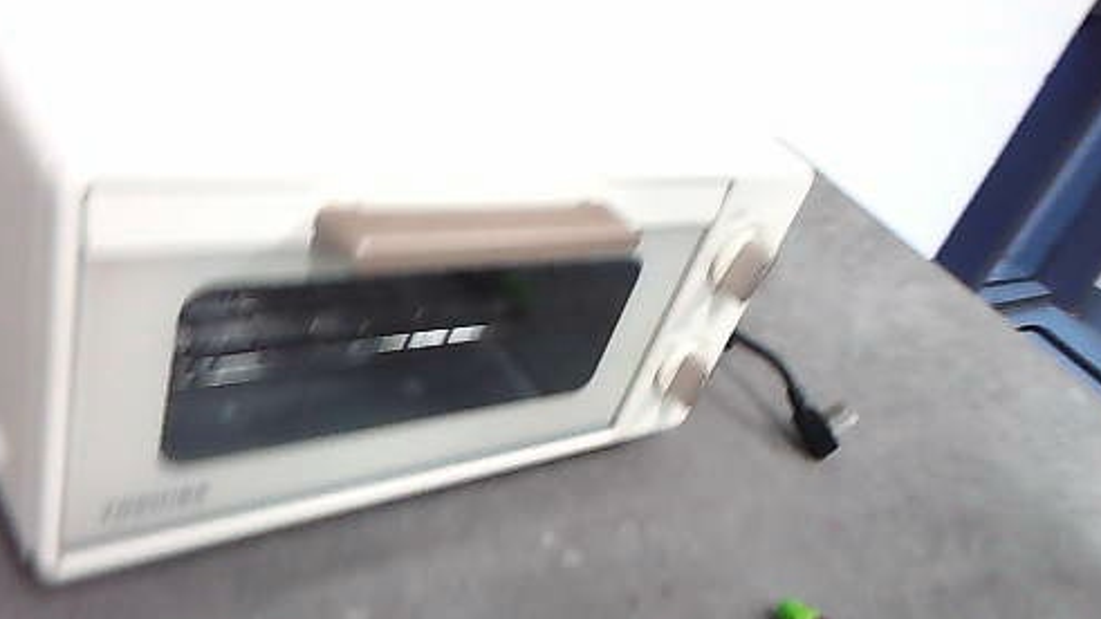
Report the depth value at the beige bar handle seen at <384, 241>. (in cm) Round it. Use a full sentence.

The distance from the camera to the beige bar handle seen at <384, 241> is 35 centimetres.

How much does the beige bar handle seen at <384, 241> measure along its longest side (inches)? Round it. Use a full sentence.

The object referred to as the beige bar handle seen at <384, 241> is roughly 5 inches long.

